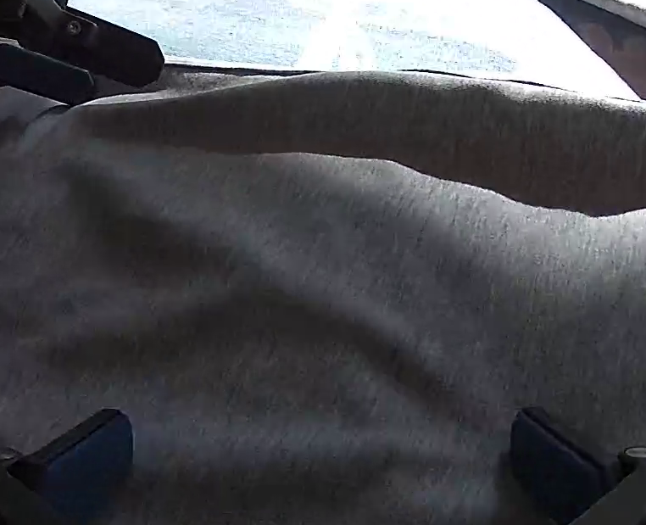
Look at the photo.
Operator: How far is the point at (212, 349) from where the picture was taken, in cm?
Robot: 17 centimetres
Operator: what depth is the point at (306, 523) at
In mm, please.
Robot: 137 millimetres
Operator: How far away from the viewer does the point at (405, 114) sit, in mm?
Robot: 218 millimetres
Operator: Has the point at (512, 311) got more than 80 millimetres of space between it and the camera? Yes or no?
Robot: Yes
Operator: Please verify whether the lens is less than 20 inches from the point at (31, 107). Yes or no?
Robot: Yes
